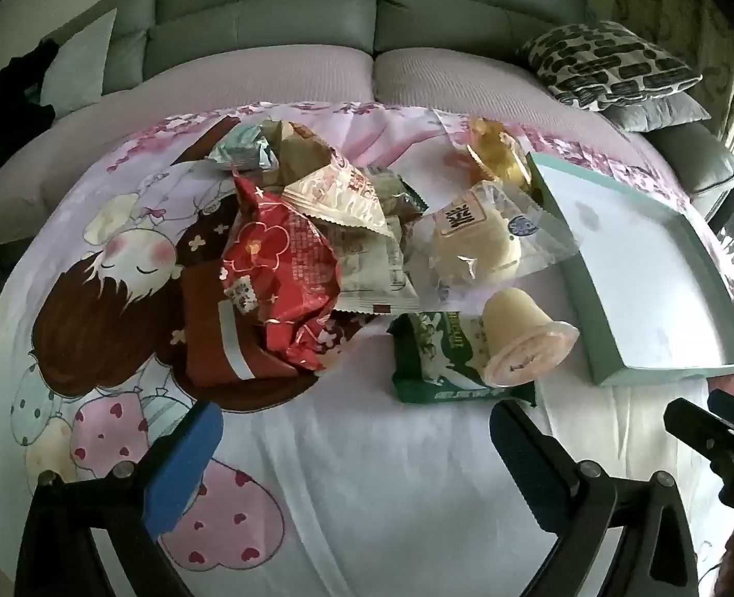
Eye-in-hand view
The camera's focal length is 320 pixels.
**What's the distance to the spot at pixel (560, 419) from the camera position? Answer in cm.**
14.8 centimeters.

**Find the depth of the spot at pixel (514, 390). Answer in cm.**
15.1 centimeters.

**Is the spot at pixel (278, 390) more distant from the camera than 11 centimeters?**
Yes.

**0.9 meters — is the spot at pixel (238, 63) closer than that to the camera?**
Yes.

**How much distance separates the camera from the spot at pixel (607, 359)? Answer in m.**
0.148 meters.

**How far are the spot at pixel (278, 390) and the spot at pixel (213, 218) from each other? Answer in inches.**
5.8 inches.

